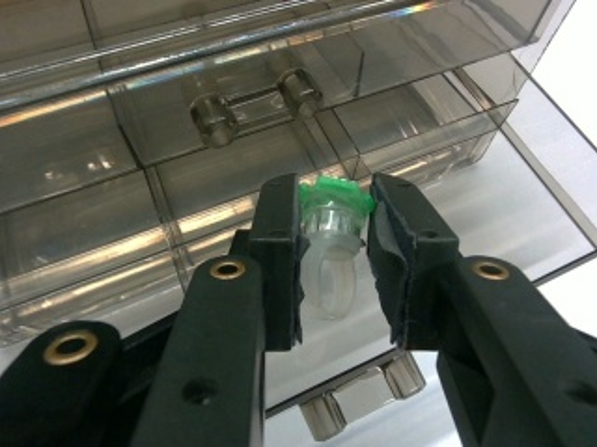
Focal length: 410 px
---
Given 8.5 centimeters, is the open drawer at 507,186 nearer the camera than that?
No.
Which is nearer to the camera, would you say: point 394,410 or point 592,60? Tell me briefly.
Point 394,410 is nearer.
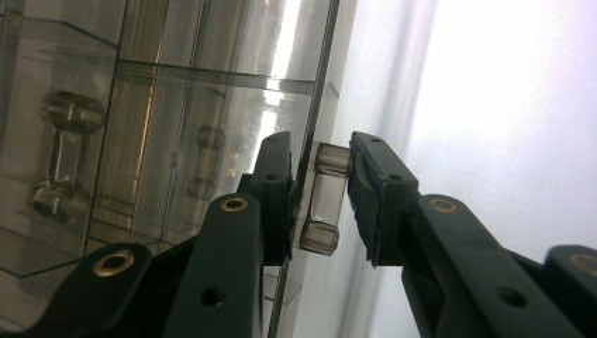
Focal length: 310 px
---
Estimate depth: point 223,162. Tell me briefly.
Around 16.5 centimeters.
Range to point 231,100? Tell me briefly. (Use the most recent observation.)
I'd estimate 16.6 centimeters.
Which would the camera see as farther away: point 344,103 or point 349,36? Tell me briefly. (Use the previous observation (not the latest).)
Point 344,103 lies farther out.
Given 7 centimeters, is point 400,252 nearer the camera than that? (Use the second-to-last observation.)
No.
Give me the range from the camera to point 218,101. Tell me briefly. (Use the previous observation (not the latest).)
10.8 centimeters, roughly.
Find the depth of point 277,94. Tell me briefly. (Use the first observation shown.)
Depth: 11.3 centimeters.
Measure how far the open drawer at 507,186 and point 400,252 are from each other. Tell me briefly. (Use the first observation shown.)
Best guess: 15.1 centimeters.
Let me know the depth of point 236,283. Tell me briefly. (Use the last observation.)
Roughly 5.4 centimeters from the viewpoint.
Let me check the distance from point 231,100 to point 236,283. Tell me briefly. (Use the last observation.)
Around 12.8 centimeters, point to point.
